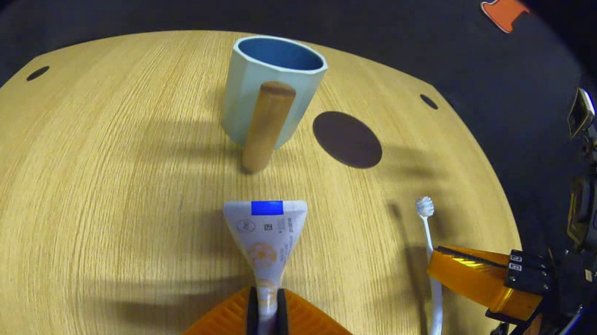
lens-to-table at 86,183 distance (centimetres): 14.8
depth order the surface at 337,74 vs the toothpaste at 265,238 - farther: surface at 337,74
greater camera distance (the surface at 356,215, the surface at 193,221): surface at 356,215
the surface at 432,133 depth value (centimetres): 40.0
